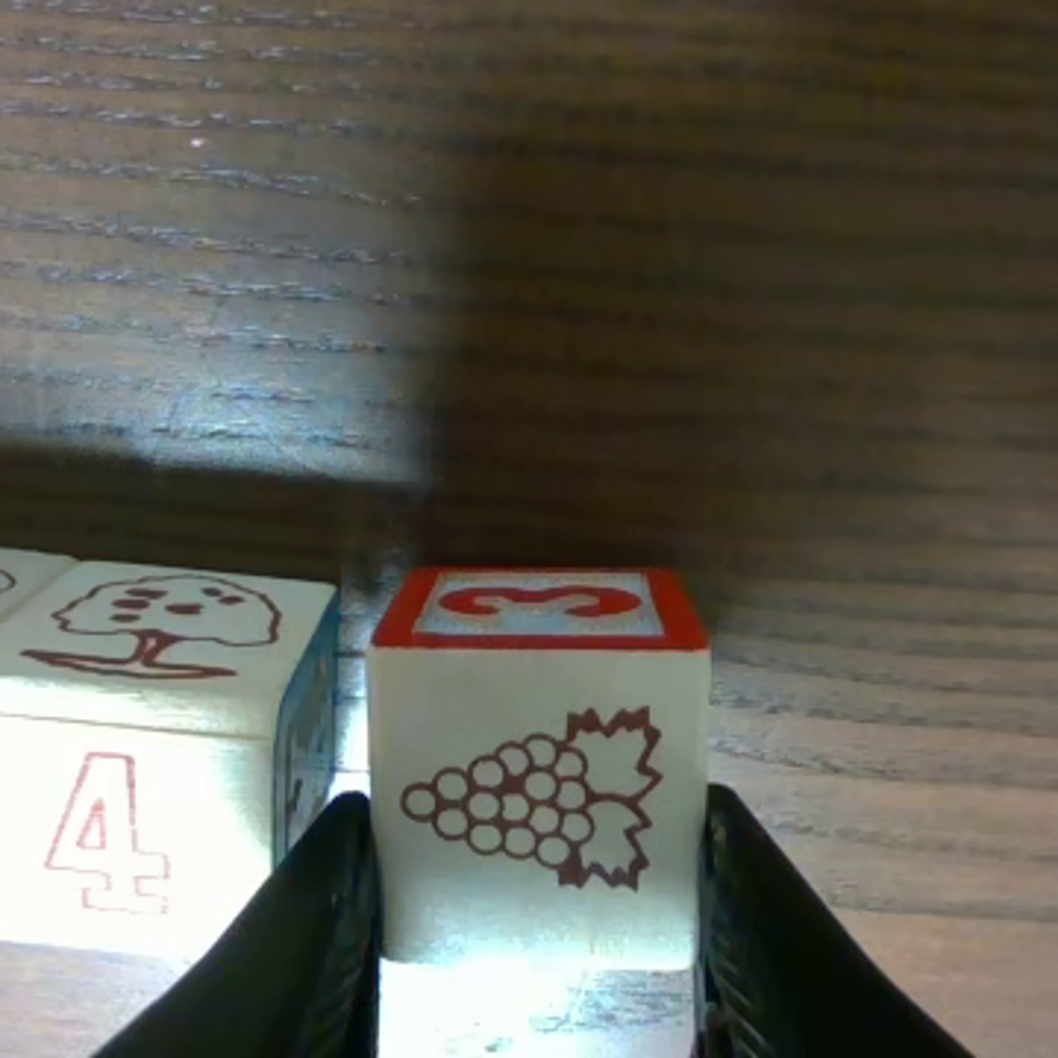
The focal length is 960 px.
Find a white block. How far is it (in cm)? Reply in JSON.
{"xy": [139, 700], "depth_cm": 8.5}
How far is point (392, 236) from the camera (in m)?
0.100
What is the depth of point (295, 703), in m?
0.094
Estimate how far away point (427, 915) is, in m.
0.086
